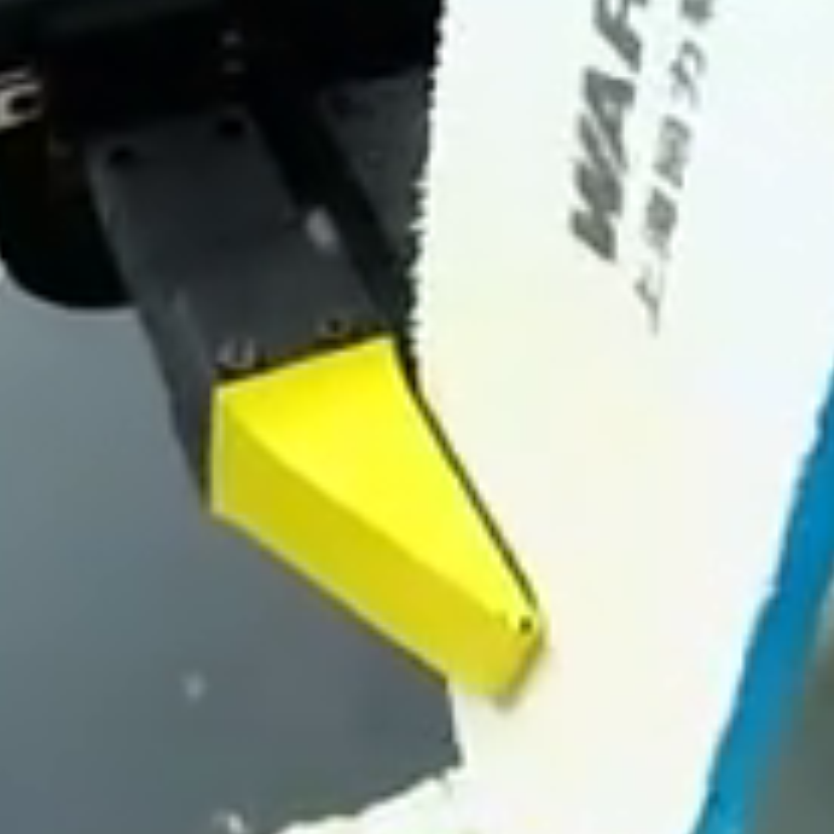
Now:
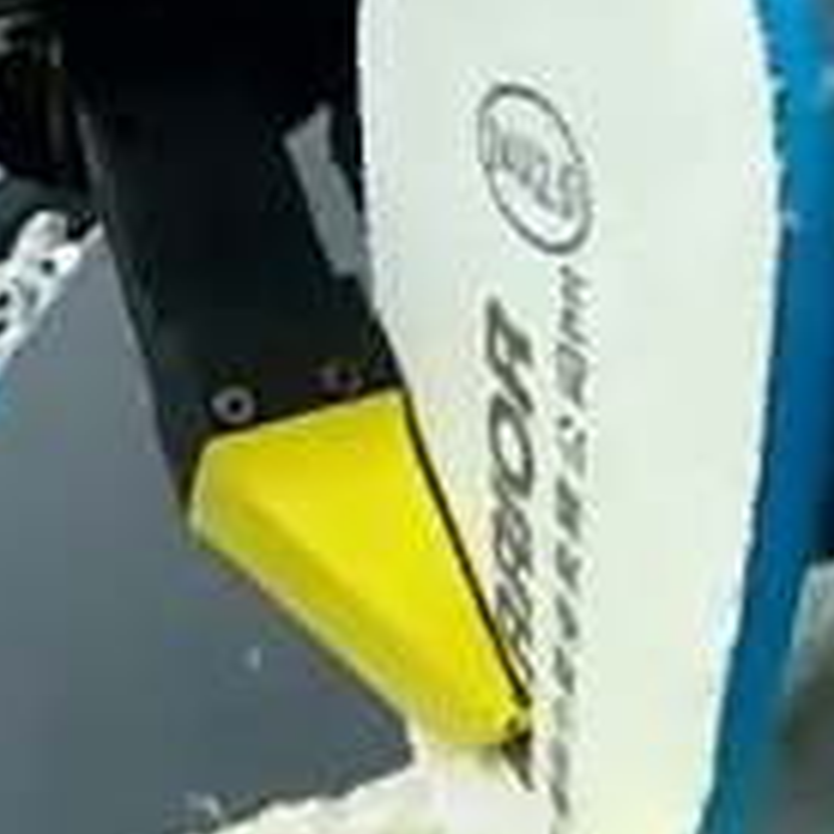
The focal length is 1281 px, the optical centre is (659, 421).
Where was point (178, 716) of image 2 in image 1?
[115, 753]
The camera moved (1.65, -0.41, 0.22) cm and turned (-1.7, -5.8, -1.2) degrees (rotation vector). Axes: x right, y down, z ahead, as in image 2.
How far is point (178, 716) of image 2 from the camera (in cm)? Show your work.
Match in image 1: (115, 753)
Lens distortion: too large to triangulate
Estimated depth ≈ 32.4 cm
